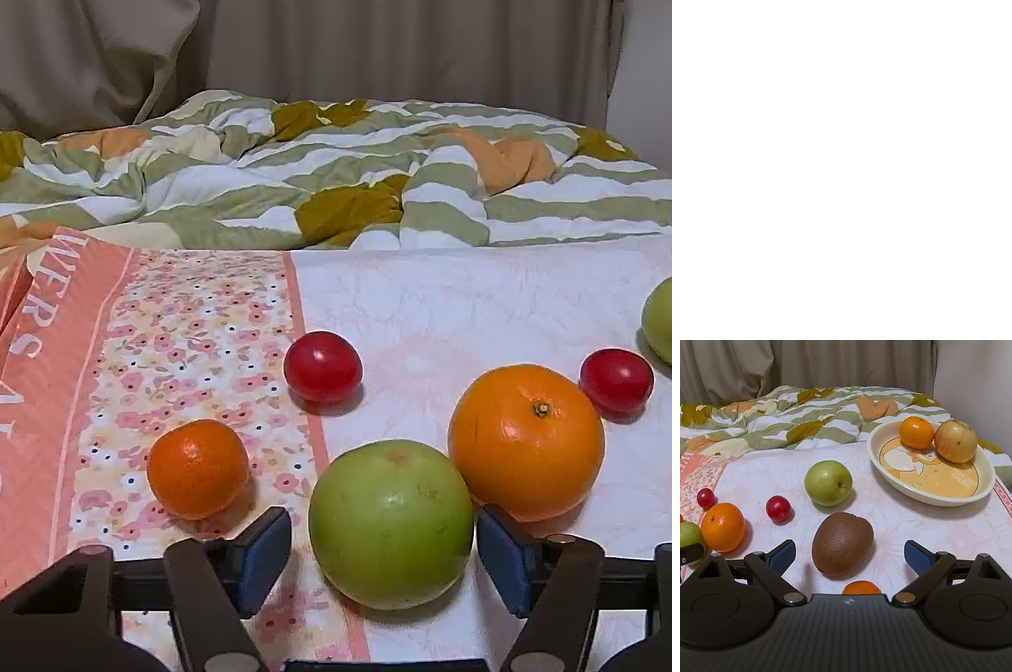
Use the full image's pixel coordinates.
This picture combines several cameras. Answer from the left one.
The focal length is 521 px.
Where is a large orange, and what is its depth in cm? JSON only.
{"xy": [526, 441], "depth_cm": 16.4}
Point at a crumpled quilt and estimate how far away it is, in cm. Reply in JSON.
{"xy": [247, 180], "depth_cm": 72.8}
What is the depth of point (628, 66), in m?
1.064
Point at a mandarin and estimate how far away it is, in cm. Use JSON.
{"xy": [199, 468], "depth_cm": 16.6}
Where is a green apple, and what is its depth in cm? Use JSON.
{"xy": [390, 524], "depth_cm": 13.3}
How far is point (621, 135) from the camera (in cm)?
119.3
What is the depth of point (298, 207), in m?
0.706
